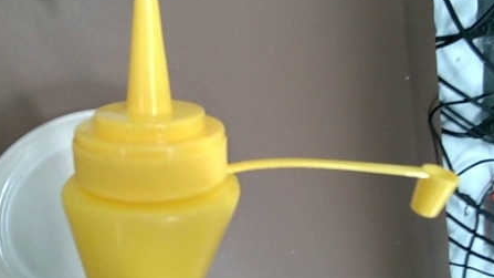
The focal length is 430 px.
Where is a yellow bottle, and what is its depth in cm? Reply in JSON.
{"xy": [151, 195], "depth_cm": 9.2}
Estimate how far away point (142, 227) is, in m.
0.091
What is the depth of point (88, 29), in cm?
31.5
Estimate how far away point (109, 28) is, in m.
0.321
